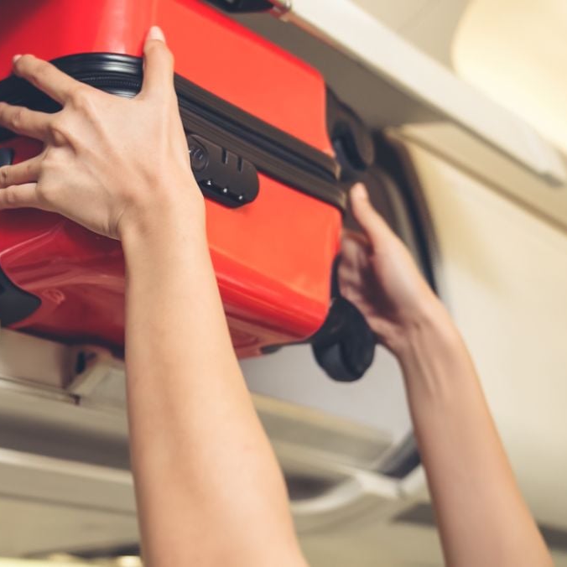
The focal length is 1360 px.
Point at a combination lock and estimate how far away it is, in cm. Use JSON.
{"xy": [221, 172], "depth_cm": 97.1}
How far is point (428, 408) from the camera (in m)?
1.259
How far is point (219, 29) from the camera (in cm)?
100.9
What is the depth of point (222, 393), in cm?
86.9
